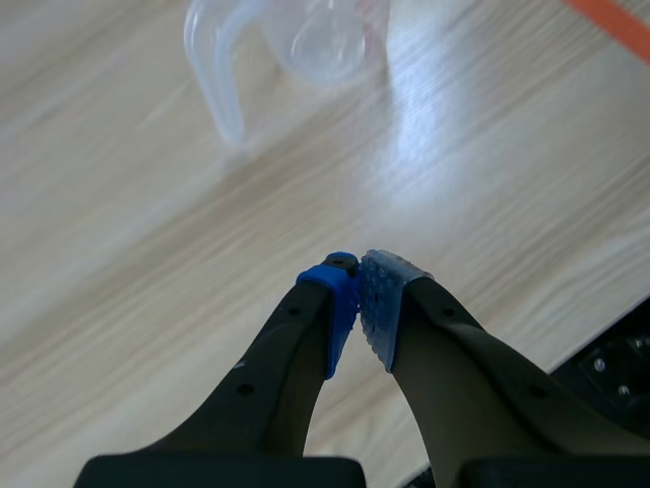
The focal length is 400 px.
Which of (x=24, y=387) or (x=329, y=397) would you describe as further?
(x=24, y=387)

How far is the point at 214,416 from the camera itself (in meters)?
0.061

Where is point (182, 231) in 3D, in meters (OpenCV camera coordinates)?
(-0.093, -0.013, 0.255)

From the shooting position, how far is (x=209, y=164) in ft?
0.868

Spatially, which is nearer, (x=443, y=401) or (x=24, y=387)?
(x=443, y=401)

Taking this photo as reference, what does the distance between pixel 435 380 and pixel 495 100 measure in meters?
0.211

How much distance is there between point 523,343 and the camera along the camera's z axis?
0.674 ft

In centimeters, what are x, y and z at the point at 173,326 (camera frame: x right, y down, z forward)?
(-9.3, 4.5, 23.9)

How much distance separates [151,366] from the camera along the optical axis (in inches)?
9.24

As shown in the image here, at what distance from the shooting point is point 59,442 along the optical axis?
0.232 meters

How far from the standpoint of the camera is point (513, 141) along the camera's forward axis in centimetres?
23.4

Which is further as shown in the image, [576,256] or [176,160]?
[176,160]

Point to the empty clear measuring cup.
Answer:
(325, 35)

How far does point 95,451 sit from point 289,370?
8.64 inches

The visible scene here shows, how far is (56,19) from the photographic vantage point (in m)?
0.325

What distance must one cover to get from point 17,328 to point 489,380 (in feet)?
0.975

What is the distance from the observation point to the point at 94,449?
22.7cm

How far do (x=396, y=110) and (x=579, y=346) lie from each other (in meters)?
0.169
